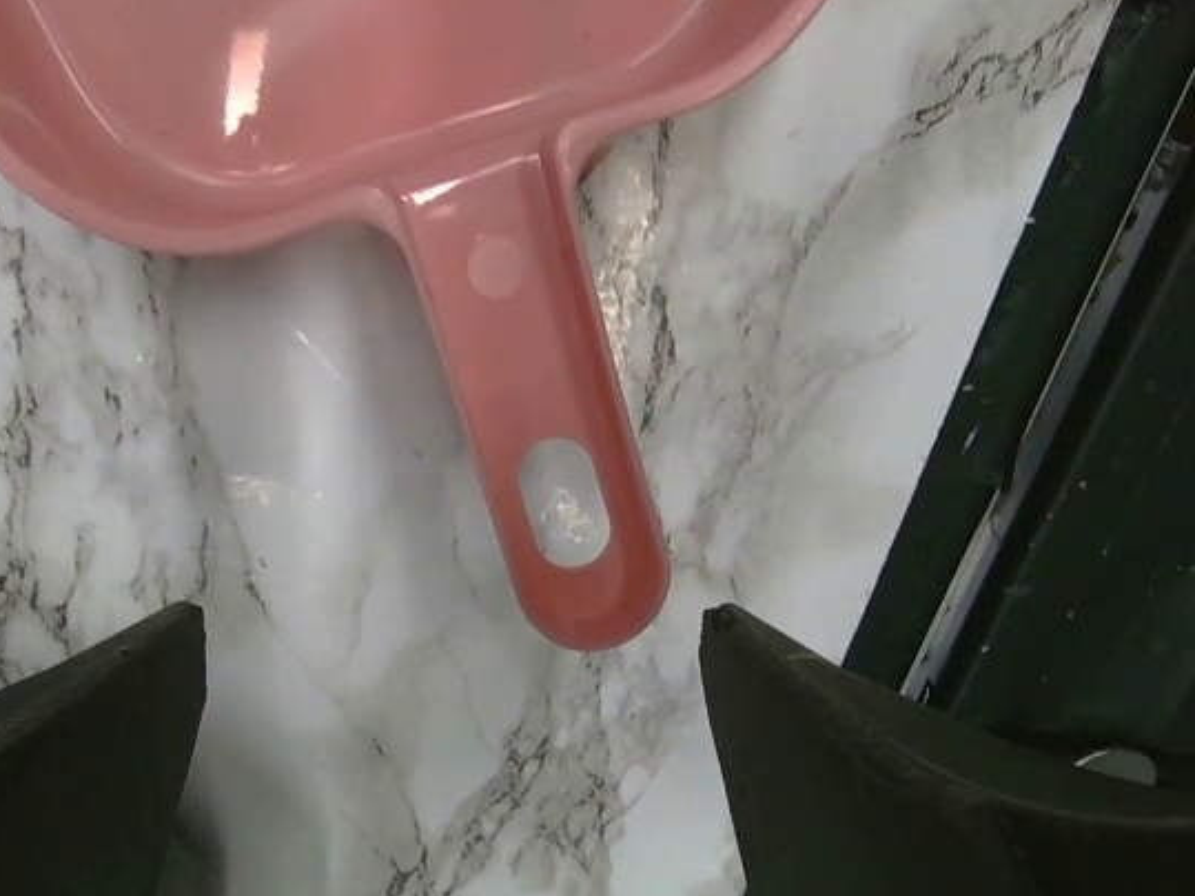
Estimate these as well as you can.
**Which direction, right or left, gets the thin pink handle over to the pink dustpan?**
Left.

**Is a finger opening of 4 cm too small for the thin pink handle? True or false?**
False.

